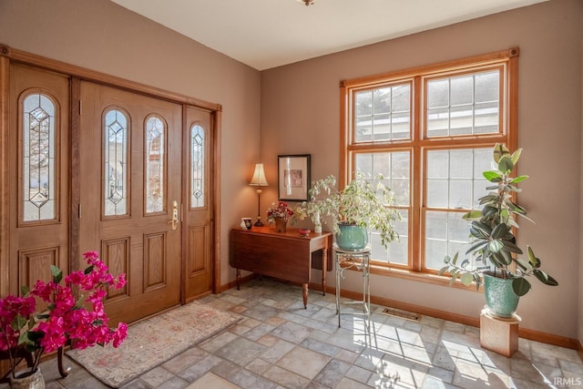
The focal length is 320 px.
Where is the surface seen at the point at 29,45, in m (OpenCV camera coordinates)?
(-1.81, -1.03, 2.22)

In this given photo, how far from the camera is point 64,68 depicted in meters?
2.39

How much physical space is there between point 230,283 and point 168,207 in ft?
4.22

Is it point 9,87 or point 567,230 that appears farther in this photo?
point 567,230

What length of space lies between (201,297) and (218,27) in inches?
111

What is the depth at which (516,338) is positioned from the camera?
2.45 metres

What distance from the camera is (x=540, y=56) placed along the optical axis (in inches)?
104

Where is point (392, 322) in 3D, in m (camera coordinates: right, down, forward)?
(0.94, 1.19, 3.01)

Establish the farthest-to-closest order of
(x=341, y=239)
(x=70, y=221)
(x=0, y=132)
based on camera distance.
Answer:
(x=341, y=239)
(x=70, y=221)
(x=0, y=132)

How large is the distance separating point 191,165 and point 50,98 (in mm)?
1353

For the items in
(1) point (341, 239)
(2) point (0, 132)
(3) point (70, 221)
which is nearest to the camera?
(2) point (0, 132)

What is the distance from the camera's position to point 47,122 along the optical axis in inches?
93.2

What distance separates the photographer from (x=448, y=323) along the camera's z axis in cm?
297

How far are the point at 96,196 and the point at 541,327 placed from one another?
384 centimetres

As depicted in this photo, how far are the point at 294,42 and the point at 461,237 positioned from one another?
8.57ft

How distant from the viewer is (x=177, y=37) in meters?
3.21

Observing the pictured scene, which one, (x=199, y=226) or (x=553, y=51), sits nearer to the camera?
(x=553, y=51)

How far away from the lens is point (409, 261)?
3332 millimetres

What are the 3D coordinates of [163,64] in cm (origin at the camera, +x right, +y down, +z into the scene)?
(-123, -126, 310)

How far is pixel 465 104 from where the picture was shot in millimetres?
3031

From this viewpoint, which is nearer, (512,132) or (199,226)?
(512,132)

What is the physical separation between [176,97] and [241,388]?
261 centimetres

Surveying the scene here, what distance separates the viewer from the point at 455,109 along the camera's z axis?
10.1 ft
